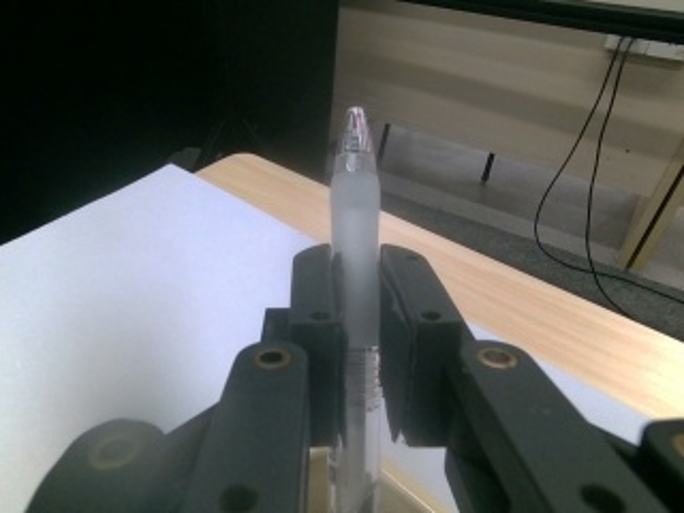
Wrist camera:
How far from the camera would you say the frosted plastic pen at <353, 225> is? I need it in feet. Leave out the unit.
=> 0.3
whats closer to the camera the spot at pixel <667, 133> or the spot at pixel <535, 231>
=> spot at pixel <667, 133>
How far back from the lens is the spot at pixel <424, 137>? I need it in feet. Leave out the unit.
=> 6.7
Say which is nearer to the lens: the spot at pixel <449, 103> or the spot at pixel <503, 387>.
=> spot at pixel <503, 387>
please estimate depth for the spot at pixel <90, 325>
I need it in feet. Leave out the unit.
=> 1.1
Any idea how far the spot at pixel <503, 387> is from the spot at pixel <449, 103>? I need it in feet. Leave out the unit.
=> 4.8
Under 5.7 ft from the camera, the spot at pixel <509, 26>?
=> Yep.
